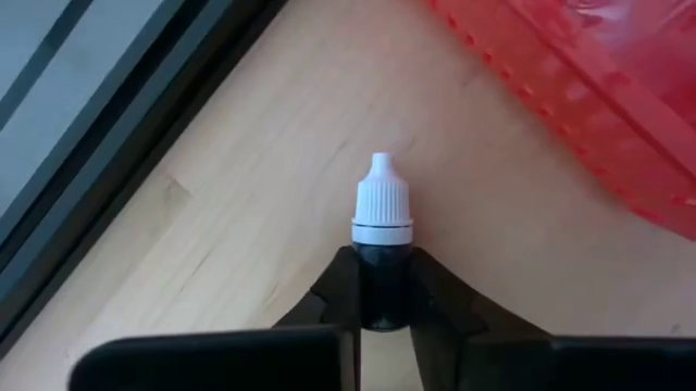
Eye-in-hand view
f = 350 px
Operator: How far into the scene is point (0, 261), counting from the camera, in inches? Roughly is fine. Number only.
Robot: 5
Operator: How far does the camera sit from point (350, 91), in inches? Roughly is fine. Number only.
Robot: 4
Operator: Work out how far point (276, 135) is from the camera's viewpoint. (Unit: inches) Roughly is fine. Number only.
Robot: 4
